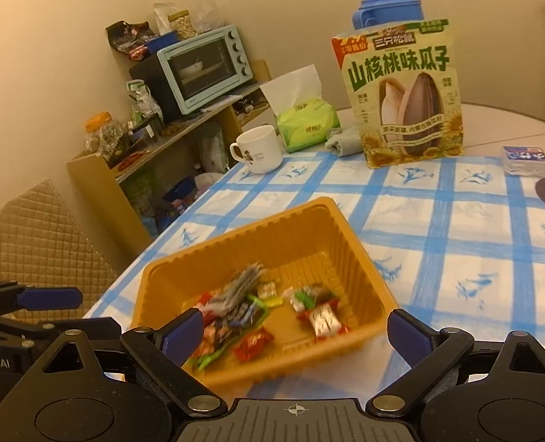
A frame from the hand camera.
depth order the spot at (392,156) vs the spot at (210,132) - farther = The spot at (210,132).
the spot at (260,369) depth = 23 centimetres.
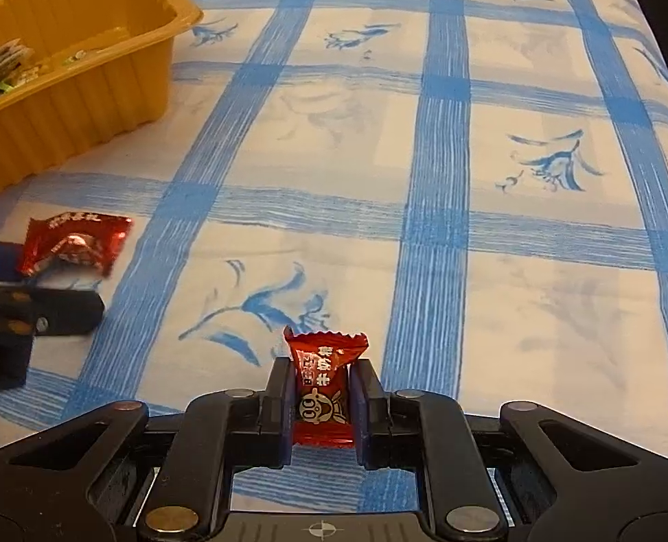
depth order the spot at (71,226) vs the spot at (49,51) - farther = The spot at (49,51).
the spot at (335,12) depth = 35 centimetres.
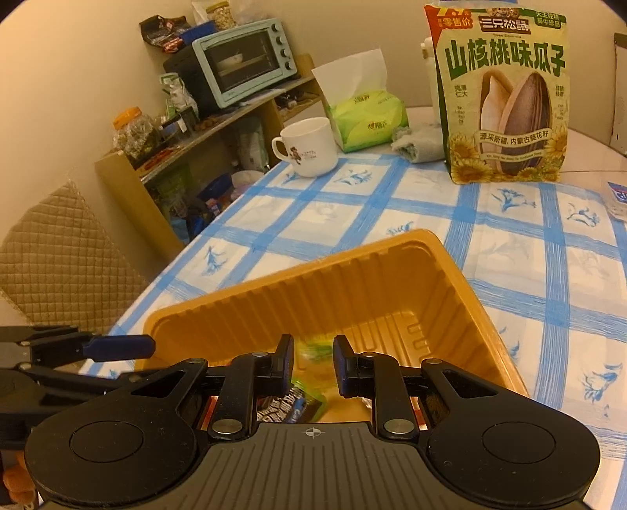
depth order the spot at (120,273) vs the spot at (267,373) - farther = The spot at (120,273).
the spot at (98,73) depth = 69 centimetres.
